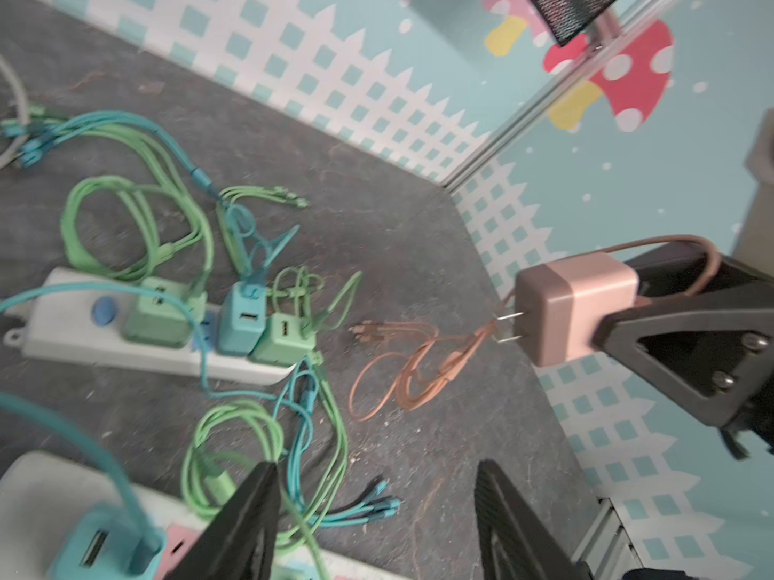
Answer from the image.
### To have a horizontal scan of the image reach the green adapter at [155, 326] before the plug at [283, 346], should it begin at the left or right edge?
Left

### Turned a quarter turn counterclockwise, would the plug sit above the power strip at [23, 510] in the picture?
Yes

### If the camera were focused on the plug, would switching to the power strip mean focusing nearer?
Yes

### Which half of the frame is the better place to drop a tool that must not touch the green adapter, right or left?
Right

